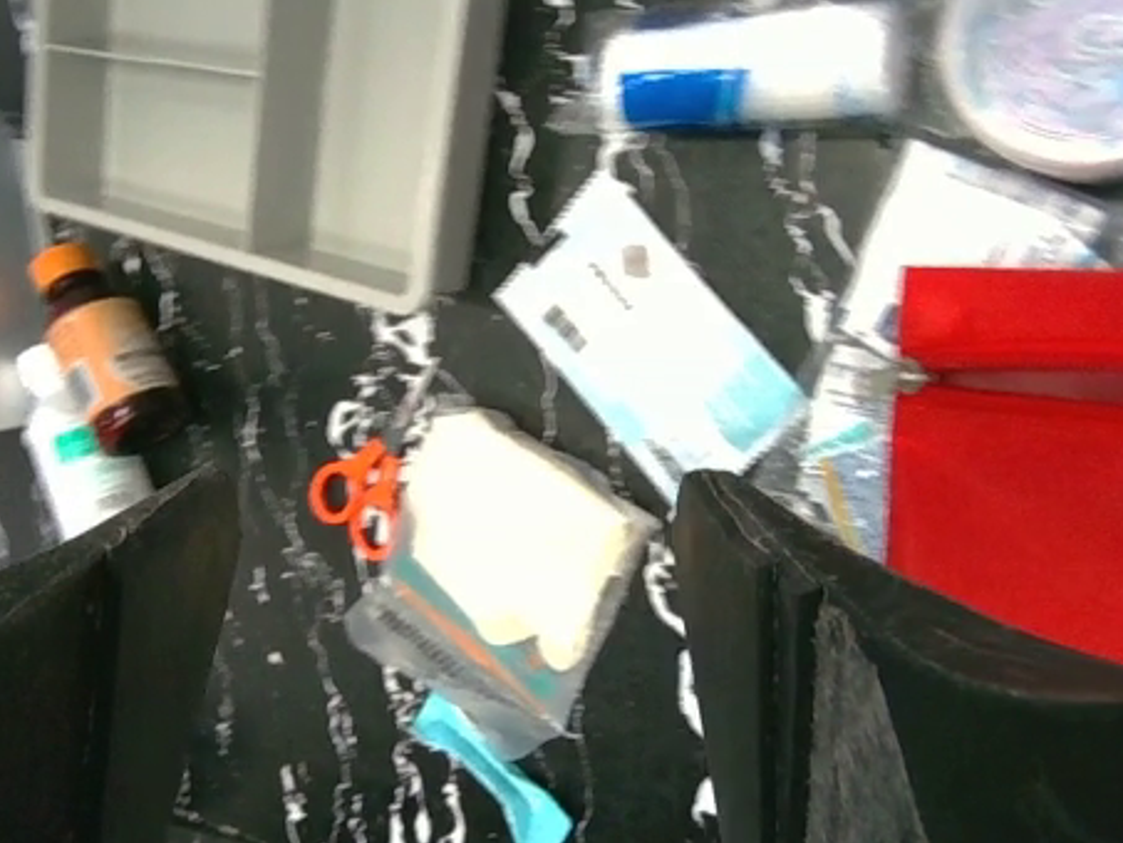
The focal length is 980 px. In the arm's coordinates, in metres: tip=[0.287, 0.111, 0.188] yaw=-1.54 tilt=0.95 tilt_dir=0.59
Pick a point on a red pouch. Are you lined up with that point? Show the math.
Red pouch: at (1101, 492)
Going straight down, the gripper lands at: (810, 378)
Error right in the picture: about 0.077 m
Error up in the picture: about -0.018 m
Picture right, in the arm's axes = (cos(yaw), sin(yaw)) = (cos(-1.54), sin(-1.54)) = (0.031, -1.000)
Picture up, in the arm's axes = (-sin(yaw), cos(yaw)) = (1.000, 0.031)
Move = error right * picture right + error up * picture up = 0.077 * (0.031, -1.000) + (-0.018) * (1.000, 0.031) = (-0.016, -0.078) m
Target = tip + move = (0.287, 0.111) + (-0.016, -0.078) = (0.271, 0.033) m
Distance to move = sqrt((-0.016)^2 + (-0.078)^2) = 0.080 m
Lined up (within 0.02 m)? 0.080 >= 0.02, so no
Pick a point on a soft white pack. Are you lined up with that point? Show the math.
Soft white pack: at (494, 566)
Going straight down, the gripper lands at: (810, 378)
Error right in the picture: about -0.108 m
Error up in the picture: about -0.076 m
Picture right, in the arm's axes = (cos(yaw), sin(yaw)) = (cos(-1.54), sin(-1.54)) = (0.031, -1.000)
Picture up, in the arm's axes = (-sin(yaw), cos(yaw)) = (1.000, 0.031)
Move = error right * picture right + error up * picture up = -0.108 * (0.031, -1.000) + (-0.076) * (1.000, 0.031) = (-0.079, 0.106) m
Target = tip + move = (0.287, 0.111) + (-0.079, 0.106) = (0.208, 0.217) m
Distance to move = sqrt((-0.079)^2 + 0.106^2) = 0.132 m
Lined up (within 0.02 m)? 0.132 >= 0.02, so no
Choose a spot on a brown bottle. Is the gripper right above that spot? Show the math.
Brown bottle: at (110, 355)
Going straight down, the gripper lands at: (810, 378)
Error right in the picture: about -0.291 m
Error up in the picture: about -0.008 m, after correcting for the viewing angle (in raw pixels, the point is above the landing spot)
Picture right, in the arm's axes = (cos(yaw), sin(yaw)) = (cos(-1.54), sin(-1.54)) = (0.031, -1.000)
Picture up, in the arm's axes = (-sin(yaw), cos(yaw)) = (1.000, 0.031)
Move = error right * picture right + error up * picture up = -0.291 * (0.031, -1.000) + (-0.008) * (1.000, 0.031) = (-0.017, 0.291) m
Target = tip + move = (0.287, 0.111) + (-0.017, 0.291) = (0.270, 0.402) m
Distance to move = sqrt((-0.017)^2 + 0.291^2) = 0.291 m
Lined up (within 0.02 m)? 0.291 >= 0.02, so no
